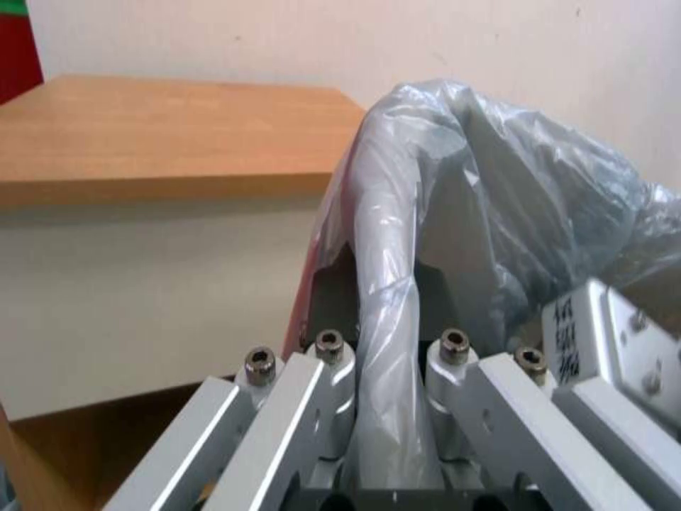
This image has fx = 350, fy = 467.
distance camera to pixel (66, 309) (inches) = 10.1
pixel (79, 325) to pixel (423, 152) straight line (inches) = 11.2
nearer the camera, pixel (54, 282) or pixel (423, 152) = pixel (423, 152)
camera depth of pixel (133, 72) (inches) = 20.2
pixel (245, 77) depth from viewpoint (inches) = 22.4
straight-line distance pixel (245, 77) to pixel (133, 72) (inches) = 6.5
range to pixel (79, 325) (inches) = 10.5
